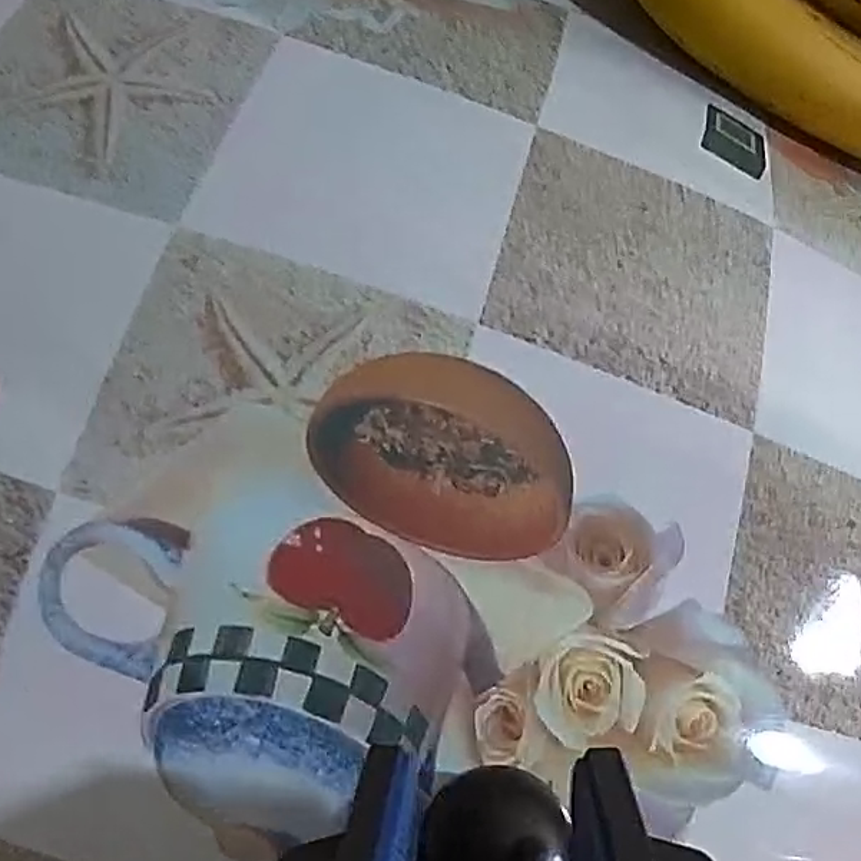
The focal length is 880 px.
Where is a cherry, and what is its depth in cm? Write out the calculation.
Position in the image: (337, 569)
Opposite edges: (279, 542), (411, 605)
Apparent size = √((411 − 279)² + (605 − 542)²) = 146 px
Physical size ≈ 2.7 cm
Distance from the camera = focal length × physical size ÷ apparent size = 880 × 2.7 ÷ 146 = 16.3 cm
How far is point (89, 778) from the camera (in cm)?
13.6
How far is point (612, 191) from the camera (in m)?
0.202
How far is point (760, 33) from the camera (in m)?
0.209
